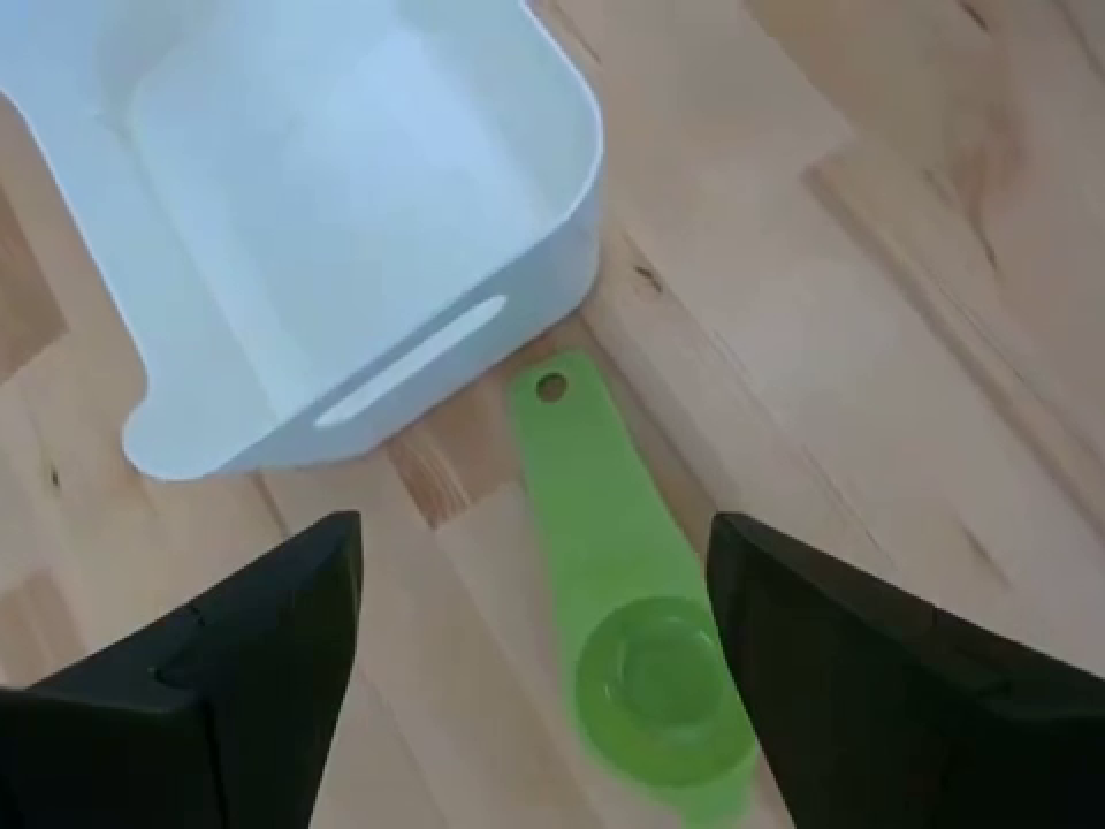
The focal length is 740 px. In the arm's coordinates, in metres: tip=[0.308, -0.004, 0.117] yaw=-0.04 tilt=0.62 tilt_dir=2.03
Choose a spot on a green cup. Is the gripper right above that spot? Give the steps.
Green cup: pixel (634, 622)
Going straight down, the gripper lands at: (625, 547)
Gap right in the image ≈ 0.003 m
Gap up in the image ≈ -0.021 m
Image right, in the arm's axes = (cos(yaw), sin(yaw)) = (cos(-0.04), sin(-0.04)) = (0.999, -0.040)
Image up, in the arm's axes = (-sin(yaw), cos(yaw)) = (0.040, 0.999)
Move = gap right × image right + gap up × image up = 0.003 × (0.999, -0.040) + (-0.021) × (0.040, 0.999) = (0.002, -0.021) m
Goal = tip + move = (0.308, -0.004) + (0.002, -0.021) = (0.310, -0.025) m
Length of the move = √(0.002² + (-0.021)²) = 0.021 m
Lined up (within 0.02 m)? 0.021 ≥ 0.02, so no
